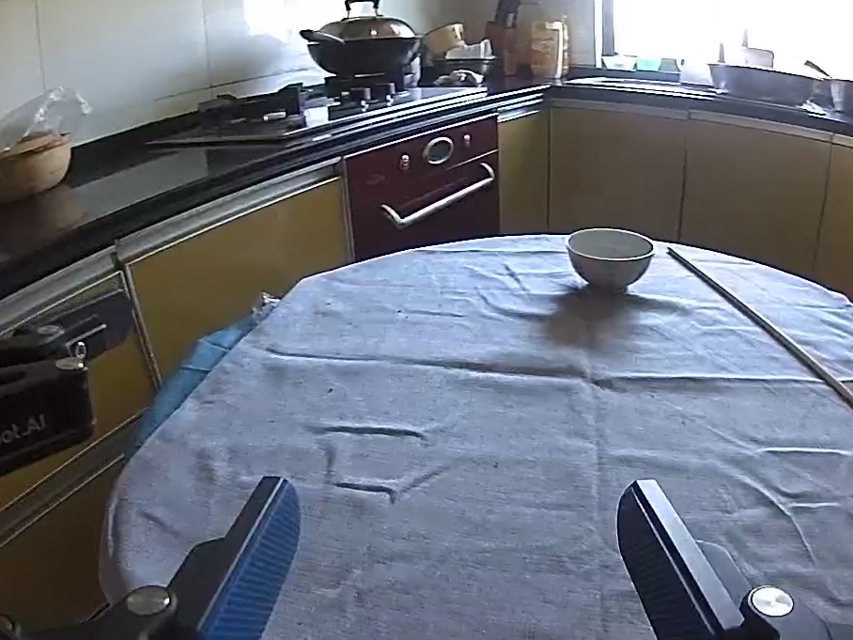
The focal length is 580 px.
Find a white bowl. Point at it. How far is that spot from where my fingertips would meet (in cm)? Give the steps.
Where the fingertips would meet: at (457, 491), depth ≈ 12.9 cm
White bowl: at (608, 257), depth ≈ 73.4 cm
Ahead = object depth - fingertip depth = 73.4 - 12.9 = 60.5 cm
Right of the fingertips ≈ 20.2 cm
Down from the fingertips ≈ -13.5 cm
Distance = √(ahead² + right² + down²) = √(60.5² + 20.2² + (-13.5)²) = 65.2 cm
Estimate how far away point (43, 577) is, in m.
0.540
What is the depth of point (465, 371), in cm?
56.7
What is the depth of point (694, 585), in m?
0.083
